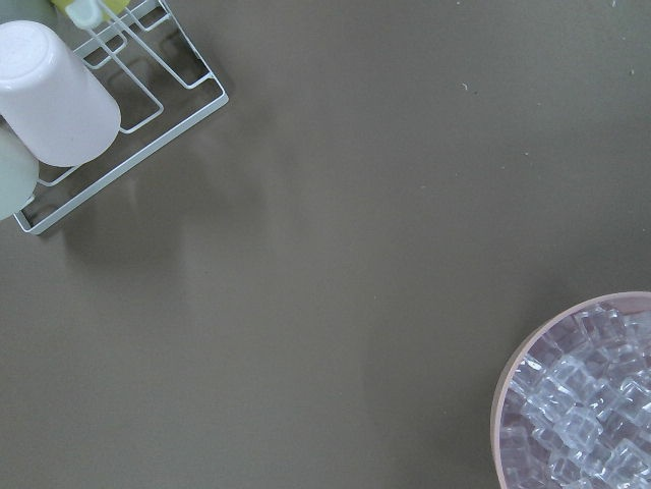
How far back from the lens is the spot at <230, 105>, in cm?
The camera is 45.6 centimeters from the spot at <230, 105>.
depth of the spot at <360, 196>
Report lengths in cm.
The camera is 43.5 centimeters from the spot at <360, 196>.
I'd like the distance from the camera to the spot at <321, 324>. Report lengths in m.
0.420 meters from the camera.
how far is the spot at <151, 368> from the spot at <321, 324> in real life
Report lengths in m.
Close to 0.158 meters.
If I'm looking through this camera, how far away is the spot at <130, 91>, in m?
The spot at <130, 91> sits about 0.460 meters away.
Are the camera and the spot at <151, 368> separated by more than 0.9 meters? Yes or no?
No.
